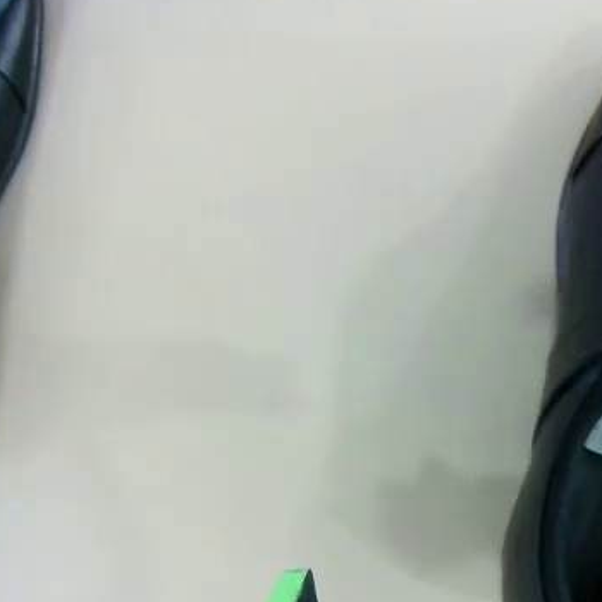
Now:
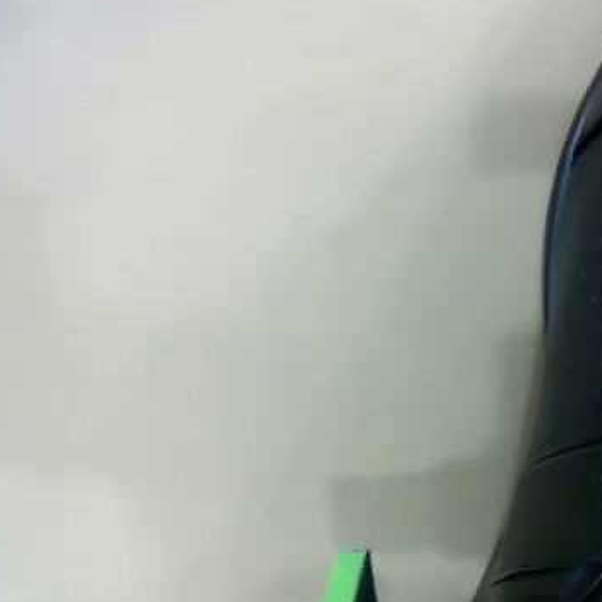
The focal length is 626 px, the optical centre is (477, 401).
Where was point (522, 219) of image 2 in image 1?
[540, 227]
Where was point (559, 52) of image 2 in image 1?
[559, 124]
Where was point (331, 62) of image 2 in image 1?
[418, 128]
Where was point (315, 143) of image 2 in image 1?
[408, 178]
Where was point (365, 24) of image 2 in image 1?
[439, 106]
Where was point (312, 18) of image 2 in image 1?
[406, 100]
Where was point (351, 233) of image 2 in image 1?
[431, 235]
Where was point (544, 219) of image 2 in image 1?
[554, 227]
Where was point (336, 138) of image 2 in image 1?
[421, 175]
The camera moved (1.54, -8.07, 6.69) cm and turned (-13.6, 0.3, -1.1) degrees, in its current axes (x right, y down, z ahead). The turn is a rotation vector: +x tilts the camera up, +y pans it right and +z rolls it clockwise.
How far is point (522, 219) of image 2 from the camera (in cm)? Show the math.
Match in image 1: (540, 227)
Lens distortion: too large to triangulate
Depth ≈ 16.2 cm
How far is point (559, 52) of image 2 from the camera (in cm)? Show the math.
Match in image 1: (559, 124)
Lens distortion: too large to triangulate
Depth ≈ 14.8 cm
